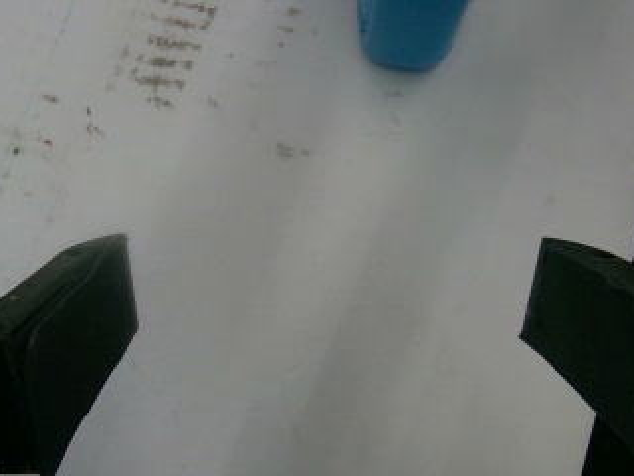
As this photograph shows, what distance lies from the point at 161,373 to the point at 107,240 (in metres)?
0.119

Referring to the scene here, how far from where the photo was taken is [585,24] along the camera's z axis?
0.215 meters

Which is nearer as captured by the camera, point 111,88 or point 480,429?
point 480,429

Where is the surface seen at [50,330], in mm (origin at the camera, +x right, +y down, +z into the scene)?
(-41, 14, 63)

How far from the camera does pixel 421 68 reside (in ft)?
0.673

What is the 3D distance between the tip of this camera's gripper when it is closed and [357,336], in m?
0.084

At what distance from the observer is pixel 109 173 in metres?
0.201

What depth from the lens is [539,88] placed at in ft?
0.687

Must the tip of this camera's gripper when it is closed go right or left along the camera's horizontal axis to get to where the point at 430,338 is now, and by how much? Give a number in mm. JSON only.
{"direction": "right", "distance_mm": 47}

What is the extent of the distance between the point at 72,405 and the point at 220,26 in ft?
0.657

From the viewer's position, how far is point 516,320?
19.0 cm

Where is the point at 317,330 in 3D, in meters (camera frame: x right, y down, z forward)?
(0.000, 0.040, 0.188)

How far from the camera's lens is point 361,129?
0.673 ft

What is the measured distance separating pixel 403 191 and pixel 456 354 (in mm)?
74

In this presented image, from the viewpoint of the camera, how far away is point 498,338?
188mm

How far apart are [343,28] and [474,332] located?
0.514 feet

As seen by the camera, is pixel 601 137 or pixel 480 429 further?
pixel 601 137

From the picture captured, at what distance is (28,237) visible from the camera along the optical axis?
195 mm

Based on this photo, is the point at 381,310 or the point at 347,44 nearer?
the point at 381,310

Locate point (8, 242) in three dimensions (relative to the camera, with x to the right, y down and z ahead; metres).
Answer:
(-0.149, 0.002, 0.195)

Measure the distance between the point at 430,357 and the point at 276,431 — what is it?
7.2 cm

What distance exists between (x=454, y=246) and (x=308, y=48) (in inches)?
4.69

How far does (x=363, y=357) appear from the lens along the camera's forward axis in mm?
186

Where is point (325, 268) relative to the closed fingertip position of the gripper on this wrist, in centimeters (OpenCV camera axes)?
(0.2, 0.7, 8.0)

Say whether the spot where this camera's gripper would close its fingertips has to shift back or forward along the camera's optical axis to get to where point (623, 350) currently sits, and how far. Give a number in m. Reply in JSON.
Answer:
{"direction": "back", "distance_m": 0.043}
